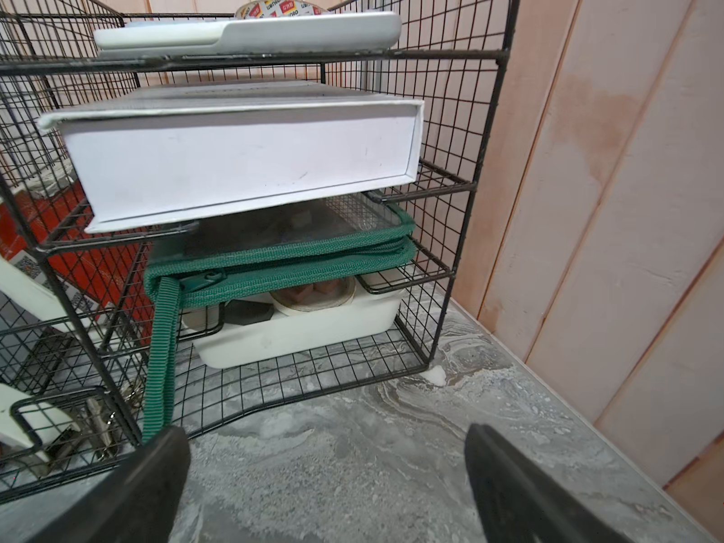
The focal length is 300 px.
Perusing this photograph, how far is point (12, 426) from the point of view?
0.545 feet

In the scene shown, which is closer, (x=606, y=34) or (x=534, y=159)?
(x=606, y=34)

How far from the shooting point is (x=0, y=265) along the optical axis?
179 mm

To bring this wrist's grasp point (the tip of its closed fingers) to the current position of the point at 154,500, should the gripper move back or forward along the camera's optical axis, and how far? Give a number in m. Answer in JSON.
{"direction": "back", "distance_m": 0.022}

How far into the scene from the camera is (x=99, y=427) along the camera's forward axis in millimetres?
197

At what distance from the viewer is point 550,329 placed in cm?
30.4

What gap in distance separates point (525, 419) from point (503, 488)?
0.592 feet

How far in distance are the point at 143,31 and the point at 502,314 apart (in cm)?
36.9

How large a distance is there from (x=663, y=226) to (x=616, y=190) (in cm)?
3.7

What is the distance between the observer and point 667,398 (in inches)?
9.39

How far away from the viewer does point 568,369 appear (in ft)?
0.971

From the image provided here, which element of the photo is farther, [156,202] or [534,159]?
[534,159]

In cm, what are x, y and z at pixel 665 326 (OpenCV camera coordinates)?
(20.8, 3.5, 23.3)

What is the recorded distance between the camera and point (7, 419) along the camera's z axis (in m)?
0.168

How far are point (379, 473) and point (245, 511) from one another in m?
0.085

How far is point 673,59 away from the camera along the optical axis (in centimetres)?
20.7

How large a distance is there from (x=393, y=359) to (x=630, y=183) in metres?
0.212

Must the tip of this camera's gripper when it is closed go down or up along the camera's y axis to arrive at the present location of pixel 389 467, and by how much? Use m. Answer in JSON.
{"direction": "down", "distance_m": 0.069}

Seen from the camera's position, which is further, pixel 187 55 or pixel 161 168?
pixel 187 55

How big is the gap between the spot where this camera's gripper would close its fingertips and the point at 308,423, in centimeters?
14.2

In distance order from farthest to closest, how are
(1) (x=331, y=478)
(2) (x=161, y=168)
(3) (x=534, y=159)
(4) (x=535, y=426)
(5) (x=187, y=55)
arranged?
(3) (x=534, y=159), (4) (x=535, y=426), (1) (x=331, y=478), (5) (x=187, y=55), (2) (x=161, y=168)

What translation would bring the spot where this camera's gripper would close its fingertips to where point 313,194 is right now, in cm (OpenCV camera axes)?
(-1.7, -8.8, 6.5)

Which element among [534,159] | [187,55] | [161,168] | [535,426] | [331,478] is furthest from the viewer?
[534,159]

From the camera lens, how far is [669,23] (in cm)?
20.5

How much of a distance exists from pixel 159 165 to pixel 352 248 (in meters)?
0.117

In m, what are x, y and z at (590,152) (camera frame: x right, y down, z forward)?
(0.175, -0.086, 0.252)

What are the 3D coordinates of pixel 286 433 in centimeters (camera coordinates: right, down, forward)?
(-5.6, 10.9, 21.6)
